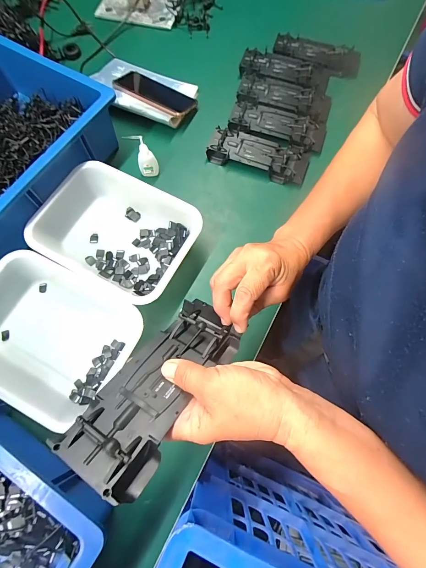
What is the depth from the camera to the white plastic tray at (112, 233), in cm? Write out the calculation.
Edges: (51, 195), (180, 264)
Physical span across the line of sight: about 24.9 cm
Apparent span = sqrt((180 - 51)^2 + (264 - 195)^2) = 146 px
Focal length: about 290 px
Distance from the camera = focal length * physical span / apparent span = 290 * 24.9 / 146 = 49.5 cm
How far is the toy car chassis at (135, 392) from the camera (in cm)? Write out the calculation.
Edges: (231, 327), (82, 480)
Physical span across the line of sight: about 19.4 cm
Apparent span = sqrt((231 - 82)^2 + (480 - 327)^2) = 214 px
Distance from the camera = focal length * physical span / apparent span = 290 * 19.4 / 214 = 26.3 cm
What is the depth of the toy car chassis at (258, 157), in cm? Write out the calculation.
Edges: (209, 145), (305, 174)
Physical span across the line of sight: about 19.8 cm
Apparent span = sqrt((305 - 209)^2 + (174 - 145)^2) = 100 px
Distance from the camera = focal length * physical span / apparent span = 290 * 19.8 / 100 = 57.4 cm
